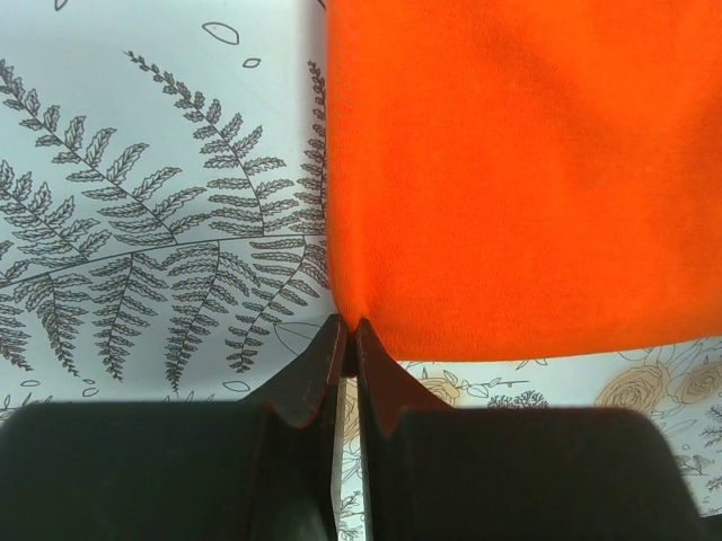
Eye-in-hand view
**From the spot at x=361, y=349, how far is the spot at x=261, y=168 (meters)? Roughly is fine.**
0.06m

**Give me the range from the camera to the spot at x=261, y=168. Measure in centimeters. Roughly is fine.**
12cm

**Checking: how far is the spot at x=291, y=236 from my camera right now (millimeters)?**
133mm

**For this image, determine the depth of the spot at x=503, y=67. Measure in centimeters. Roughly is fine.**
12cm

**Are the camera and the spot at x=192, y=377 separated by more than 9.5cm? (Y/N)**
Y

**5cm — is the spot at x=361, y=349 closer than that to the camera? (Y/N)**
N

